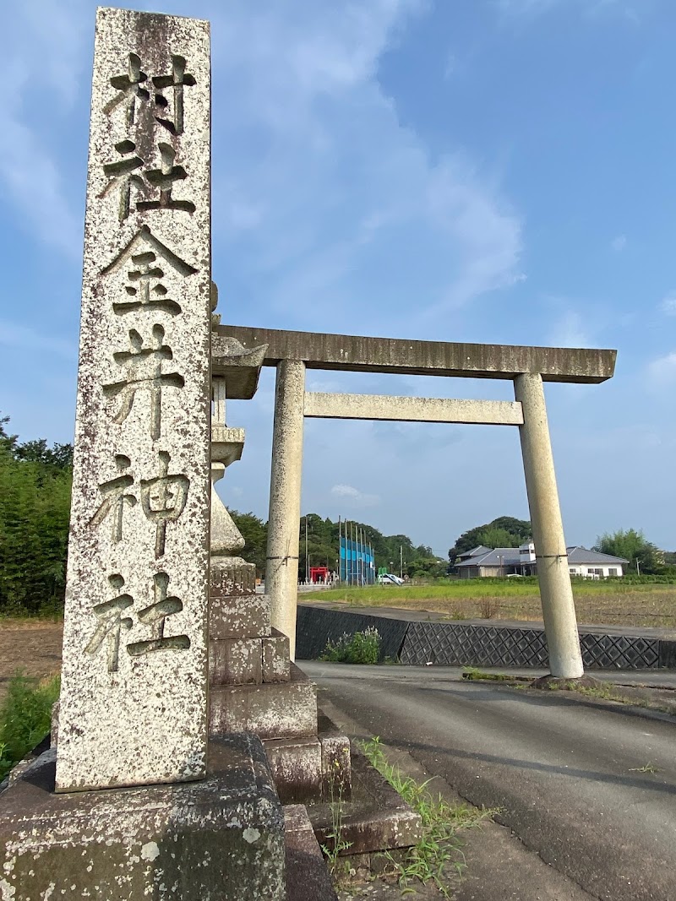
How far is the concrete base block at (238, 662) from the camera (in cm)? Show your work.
Endpoints: (208, 662), (261, 662)
Actual size: about 32.7 cm
Apparent size = 261 - 208 = 53 px
Focal length: about 570 px
Distance from the camera = focal length * actual size / apparent size = 570 * 32.7 / 53 = 351.7 cm
